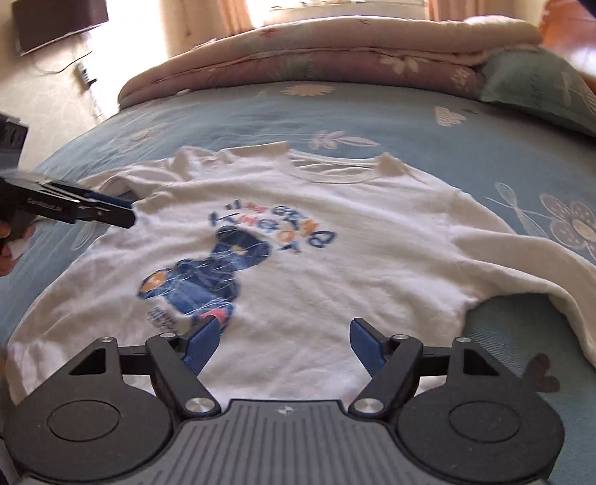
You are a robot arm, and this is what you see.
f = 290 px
From this vantage point, how far off is pixel (218, 141)?
Answer: Around 0.512 m.
Is pixel (348, 83) out past 2 m from the camera? Yes or no?
Answer: No.
If I'm looking through this camera, how far away is pixel (472, 324)?
Answer: Around 0.184 m.
Pixel (447, 324) or pixel (224, 251), which one's closer?
Answer: Pixel (447, 324).
